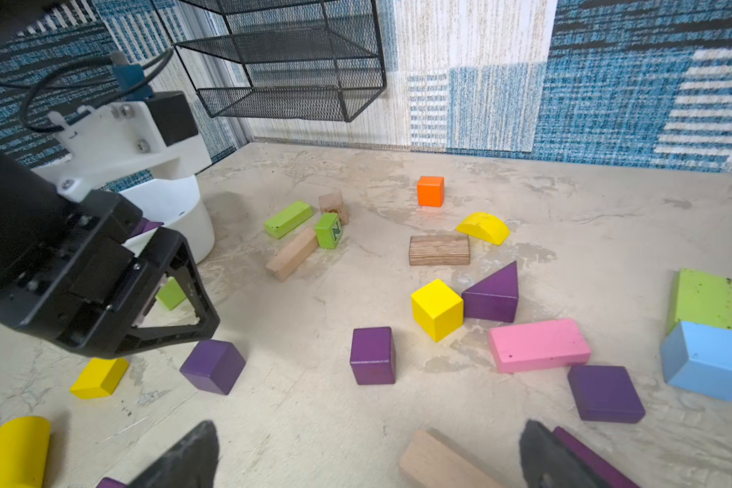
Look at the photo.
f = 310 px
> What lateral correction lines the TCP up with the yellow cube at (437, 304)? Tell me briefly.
About 0.051 m to the right, I think.
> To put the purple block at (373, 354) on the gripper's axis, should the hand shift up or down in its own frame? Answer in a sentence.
Move the gripper down.
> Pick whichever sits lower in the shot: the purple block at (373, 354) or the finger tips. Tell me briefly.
The finger tips are lower in the shot.
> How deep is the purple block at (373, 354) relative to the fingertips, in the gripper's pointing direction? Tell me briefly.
0.110 m.
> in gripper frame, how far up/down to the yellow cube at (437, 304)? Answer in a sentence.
Go 0.043 m down.
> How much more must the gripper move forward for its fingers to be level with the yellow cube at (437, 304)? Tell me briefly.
About 0.143 m, forward only.
